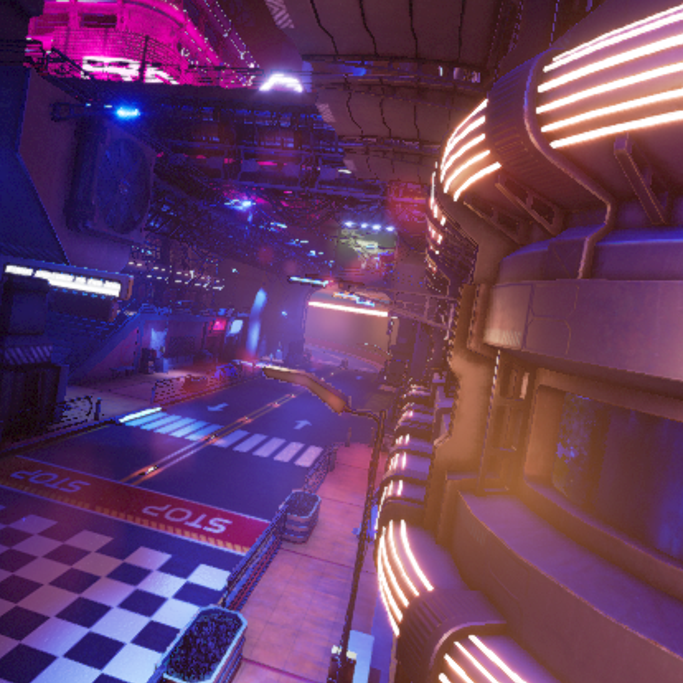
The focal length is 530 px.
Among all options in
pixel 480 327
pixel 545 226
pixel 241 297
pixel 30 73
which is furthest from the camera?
pixel 241 297

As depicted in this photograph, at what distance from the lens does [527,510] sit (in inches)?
216

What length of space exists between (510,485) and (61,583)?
37.0ft

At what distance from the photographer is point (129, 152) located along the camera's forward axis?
21026 millimetres

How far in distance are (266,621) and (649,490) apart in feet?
33.1

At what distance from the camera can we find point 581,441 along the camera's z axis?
526cm

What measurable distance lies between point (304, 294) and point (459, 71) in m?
51.0

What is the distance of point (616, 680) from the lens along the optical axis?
384 centimetres

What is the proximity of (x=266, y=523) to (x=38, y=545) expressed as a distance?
6899mm

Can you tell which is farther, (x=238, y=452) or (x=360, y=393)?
(x=360, y=393)

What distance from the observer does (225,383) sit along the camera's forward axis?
42.0m

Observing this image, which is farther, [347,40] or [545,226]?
[347,40]

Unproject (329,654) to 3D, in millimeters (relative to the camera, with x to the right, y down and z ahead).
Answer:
(-316, 6553, 11469)

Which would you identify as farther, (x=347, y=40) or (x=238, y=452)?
(x=238, y=452)

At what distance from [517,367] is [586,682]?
2986 millimetres

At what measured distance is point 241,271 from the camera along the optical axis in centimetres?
6722

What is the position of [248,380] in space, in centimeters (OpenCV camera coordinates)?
(-851, 339, 4696)

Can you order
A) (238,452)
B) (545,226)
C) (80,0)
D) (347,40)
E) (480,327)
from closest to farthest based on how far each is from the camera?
(545,226) → (480,327) → (347,40) → (238,452) → (80,0)

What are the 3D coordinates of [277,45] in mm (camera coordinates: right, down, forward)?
(-8298, -38118, 65550)

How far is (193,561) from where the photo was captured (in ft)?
47.2

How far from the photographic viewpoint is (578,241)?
15.3ft

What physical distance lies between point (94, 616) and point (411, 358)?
184 feet

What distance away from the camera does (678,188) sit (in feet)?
13.7
